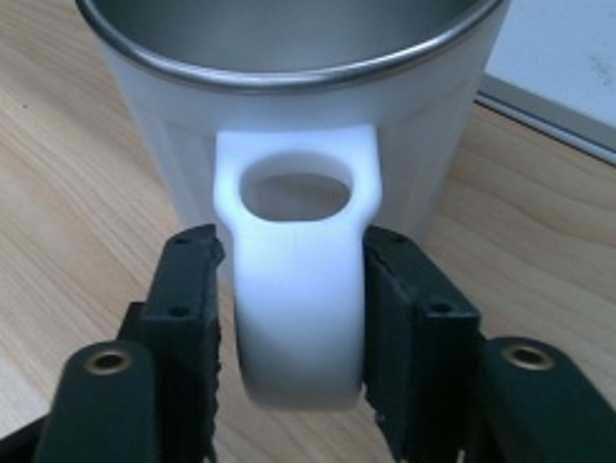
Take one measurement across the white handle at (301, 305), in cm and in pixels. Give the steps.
Actual size ≈ 4.3 cm
Endpoints: (295, 131), (305, 405)
Size in pixels = √((305 - 295)² + (405 - 131)²) = 274 px
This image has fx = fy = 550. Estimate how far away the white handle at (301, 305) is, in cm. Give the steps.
Depth = focal length × actual size / size in pixels = 550 × 4.3 / 274 = 8.6 cm
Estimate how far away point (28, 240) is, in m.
0.199
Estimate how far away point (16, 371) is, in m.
0.174
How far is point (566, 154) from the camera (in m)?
0.188
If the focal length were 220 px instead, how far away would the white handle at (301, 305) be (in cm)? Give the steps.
Depth = focal length × actual size / size in pixels = 220 × 4.3 / 274 = 3.5 cm
